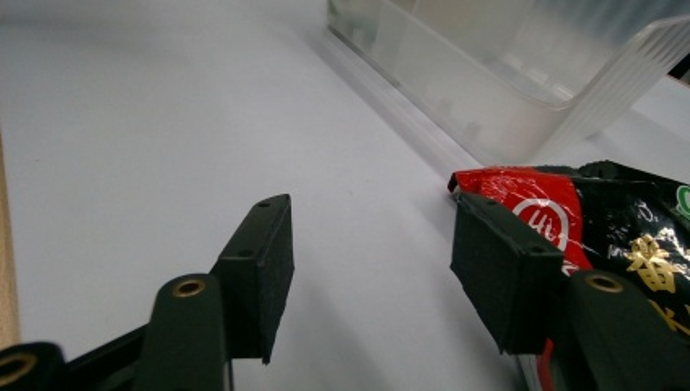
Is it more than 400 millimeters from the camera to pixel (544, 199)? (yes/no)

No

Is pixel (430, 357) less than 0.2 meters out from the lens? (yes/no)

Yes

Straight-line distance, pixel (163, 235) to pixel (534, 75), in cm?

30.3 centimeters

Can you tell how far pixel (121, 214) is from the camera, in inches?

6.3 inches

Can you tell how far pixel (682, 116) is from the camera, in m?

0.292 meters

